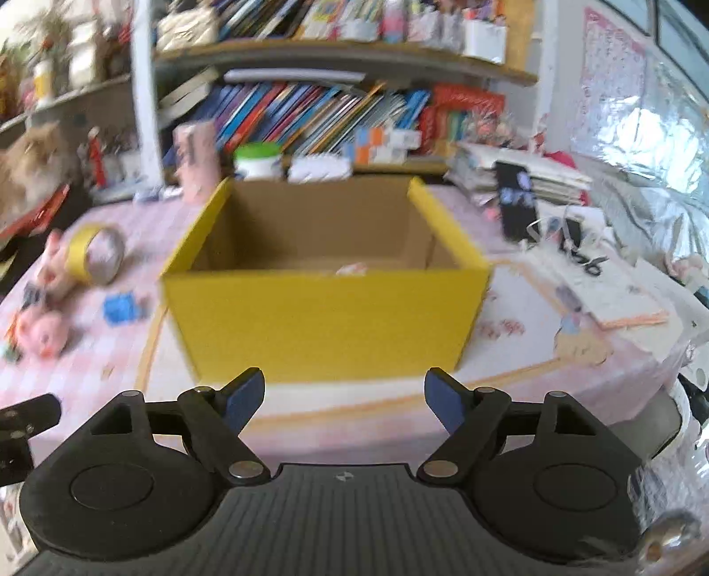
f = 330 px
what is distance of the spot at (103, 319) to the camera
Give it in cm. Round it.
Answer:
About 33 cm.
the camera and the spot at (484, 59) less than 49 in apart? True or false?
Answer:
true
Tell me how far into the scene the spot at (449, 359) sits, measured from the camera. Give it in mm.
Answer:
About 284 mm from the camera.
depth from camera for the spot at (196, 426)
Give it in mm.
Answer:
Roughly 70 mm from the viewpoint.
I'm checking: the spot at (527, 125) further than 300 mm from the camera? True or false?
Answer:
true
